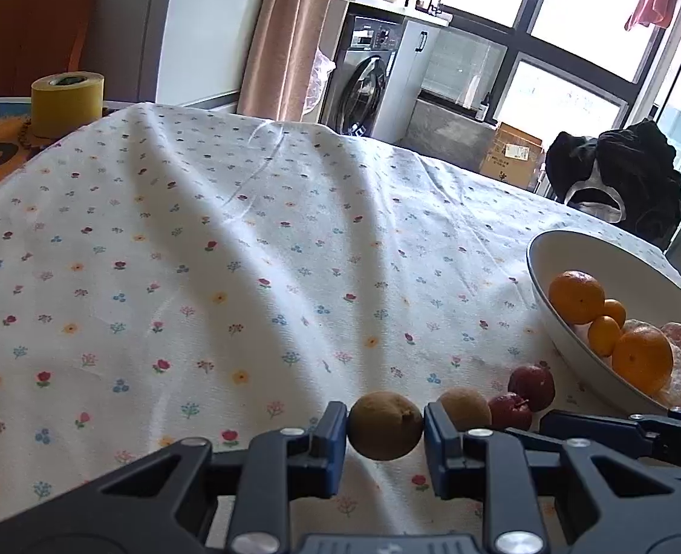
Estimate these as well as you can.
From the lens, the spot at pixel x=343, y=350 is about 227mm away.
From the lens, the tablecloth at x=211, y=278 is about 237mm away.
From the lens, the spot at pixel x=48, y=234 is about 238mm away.
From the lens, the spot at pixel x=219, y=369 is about 196mm away.
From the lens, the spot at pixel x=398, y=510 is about 155mm away.
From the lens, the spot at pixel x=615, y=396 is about 209mm away.
